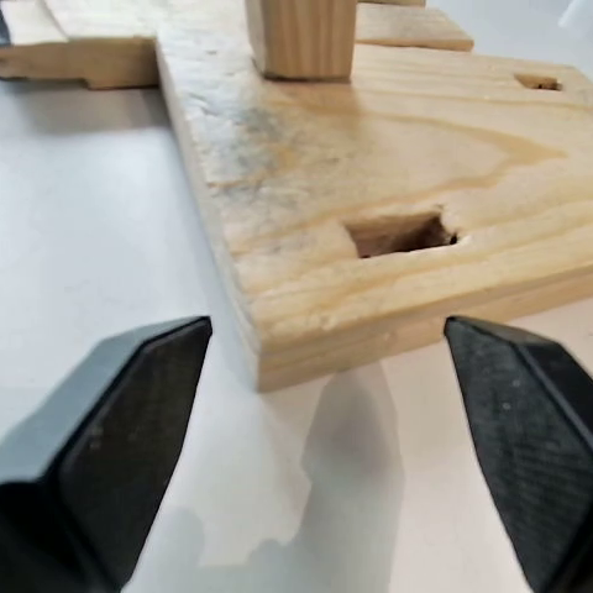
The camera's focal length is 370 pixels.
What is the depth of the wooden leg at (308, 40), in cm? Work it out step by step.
Actual size ≈ 3.8 cm
Edges: (251, 40), (353, 40)
Size in pixels = 353 − 251 = 102 px
Distance = focal length × actual size / size in pixels = 370 × 3.8 / 102 = 13.8 cm
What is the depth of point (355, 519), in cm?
9.8
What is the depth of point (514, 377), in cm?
6.9
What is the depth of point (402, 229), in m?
0.12
